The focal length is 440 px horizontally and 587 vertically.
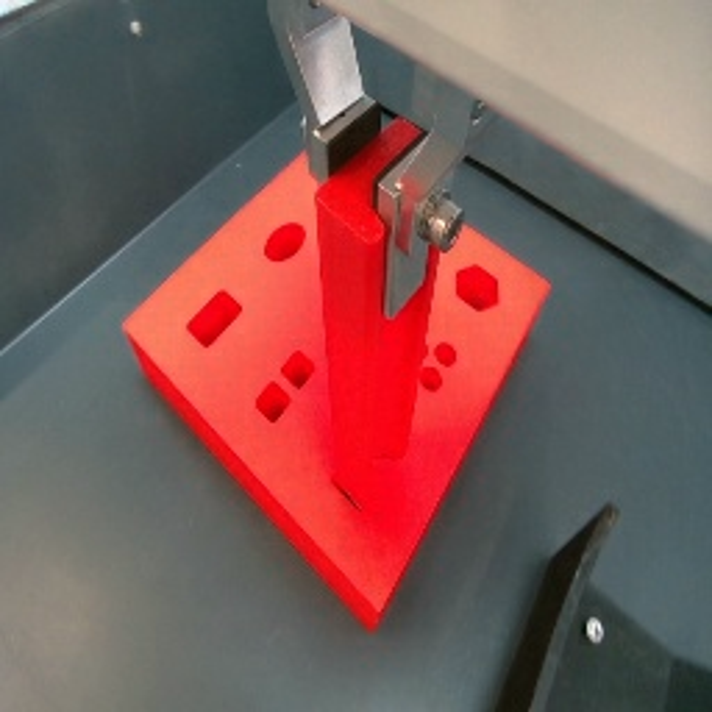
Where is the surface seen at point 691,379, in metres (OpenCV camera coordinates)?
(0.286, 0.015, 0.358)

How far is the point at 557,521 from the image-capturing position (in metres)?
0.302

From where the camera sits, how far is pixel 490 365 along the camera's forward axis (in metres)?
0.298

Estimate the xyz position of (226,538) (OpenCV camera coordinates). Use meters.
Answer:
(-0.081, 0.092, 0.290)

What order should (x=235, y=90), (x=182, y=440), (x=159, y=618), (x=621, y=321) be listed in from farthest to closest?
1. (x=235, y=90)
2. (x=621, y=321)
3. (x=182, y=440)
4. (x=159, y=618)

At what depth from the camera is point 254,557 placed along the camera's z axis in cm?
28.5

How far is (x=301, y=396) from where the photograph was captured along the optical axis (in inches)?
11.11

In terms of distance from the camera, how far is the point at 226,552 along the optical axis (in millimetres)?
286

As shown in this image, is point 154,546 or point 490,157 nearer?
point 154,546

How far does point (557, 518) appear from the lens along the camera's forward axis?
0.302 m

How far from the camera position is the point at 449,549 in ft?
0.955

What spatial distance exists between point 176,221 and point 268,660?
314 mm

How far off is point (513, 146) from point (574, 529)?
0.291 m

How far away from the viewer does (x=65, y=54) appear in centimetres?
32.5

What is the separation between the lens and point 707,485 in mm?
316

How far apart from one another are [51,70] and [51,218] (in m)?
0.084

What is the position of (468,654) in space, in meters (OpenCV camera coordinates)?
(0.074, 0.137, 0.263)

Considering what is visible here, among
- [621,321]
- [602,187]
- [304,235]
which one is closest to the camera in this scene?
[304,235]

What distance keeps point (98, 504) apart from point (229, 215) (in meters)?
0.232

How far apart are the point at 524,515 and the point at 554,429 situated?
0.208ft

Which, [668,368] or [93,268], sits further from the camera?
[93,268]

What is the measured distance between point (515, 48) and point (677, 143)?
2.6 centimetres

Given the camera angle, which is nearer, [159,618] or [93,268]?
[159,618]
